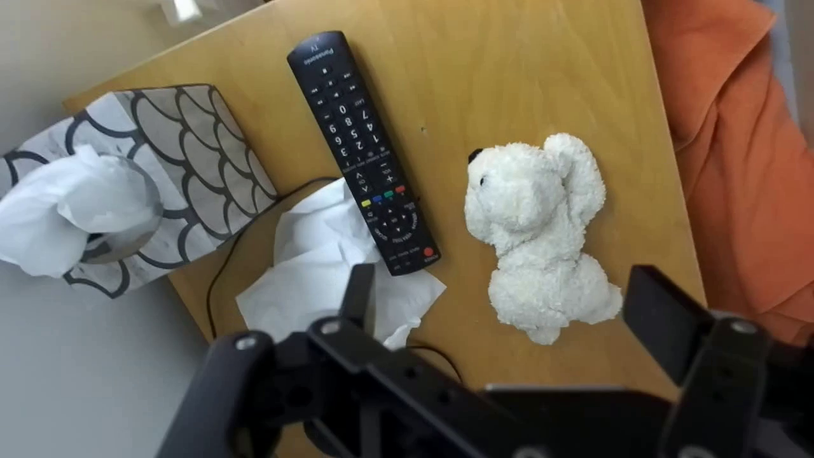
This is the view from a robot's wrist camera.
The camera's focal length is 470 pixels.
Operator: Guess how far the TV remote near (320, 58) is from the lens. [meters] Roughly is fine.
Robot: 0.36 m
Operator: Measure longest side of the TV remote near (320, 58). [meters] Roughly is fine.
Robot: 0.21 m
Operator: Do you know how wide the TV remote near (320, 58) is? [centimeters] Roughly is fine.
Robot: 5 cm
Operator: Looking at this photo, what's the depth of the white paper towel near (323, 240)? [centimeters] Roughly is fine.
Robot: 40 cm
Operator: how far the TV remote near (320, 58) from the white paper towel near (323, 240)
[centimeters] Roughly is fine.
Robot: 15 cm
